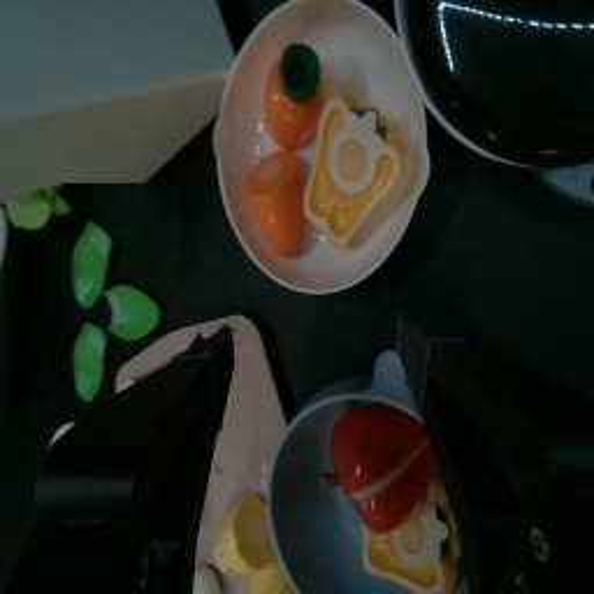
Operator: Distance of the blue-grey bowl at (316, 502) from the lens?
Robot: approx. 23.5 cm
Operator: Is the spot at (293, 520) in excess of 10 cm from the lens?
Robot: yep
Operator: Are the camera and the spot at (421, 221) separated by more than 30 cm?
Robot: nope
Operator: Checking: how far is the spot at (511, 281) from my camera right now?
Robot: approx. 18.1 cm
